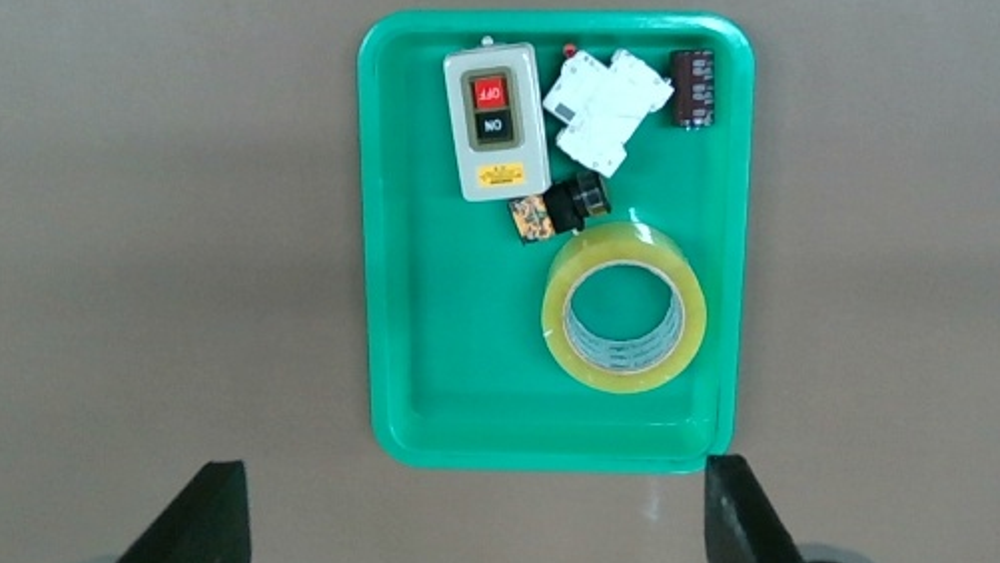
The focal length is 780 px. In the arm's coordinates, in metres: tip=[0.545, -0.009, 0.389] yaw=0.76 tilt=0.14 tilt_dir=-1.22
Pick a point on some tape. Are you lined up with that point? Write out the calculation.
Tape: at (627, 366)
Going straight down, the gripper lands at: (542, 162)
Offset right in the image ≈ 0.057 m
Offset up in the image ≈ -0.146 m
Image right, in the arm's axes = (cos(yaw), sin(yaw)) = (cos(0.76), sin(0.76)) = (0.725, 0.689)
Image up, in the arm's axes = (-sin(yaw), cos(yaw)) = (-0.689, 0.725)
Move = offset right × image right + offset up × image up = 0.057 × (0.725, 0.689) + (-0.146) × (-0.689, 0.725) = (0.142, -0.067) m
Goal = tip + move = (0.545, -0.009) + (0.142, -0.067) = (0.687, -0.076) m
Distance to move = √(0.142² + (-0.067)²) = 0.157 m
Lined up (within 0.02 m)? 0.157 ≥ 0.02, so no
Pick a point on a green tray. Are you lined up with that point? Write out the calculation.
Green tray: at (472, 392)
Going straight down, the gripper lands at: (542, 162)
Offset right in the image ≈ -0.059 m
Offset up in the image ≈ -0.187 m
Image right, in the arm's axes = (cos(yaw), sin(yaw)) = (cos(0.76), sin(0.76)) = (0.725, 0.689)
Image up, in the arm's axes = (-sin(yaw), cos(yaw)) = (-0.689, 0.725)
Move = offset right × image right + offset up × image up = -0.059 × (0.725, 0.689) + (-0.187) × (-0.689, 0.725) = (0.086, -0.176) m
Goal = tip + move = (0.545, -0.009) + (0.086, -0.176) = (0.631, -0.185) m
Distance to move = √(0.086² + (-0.176)²) = 0.196 m
Lined up (within 0.02 m)? 0.196 ≥ 0.02, so no
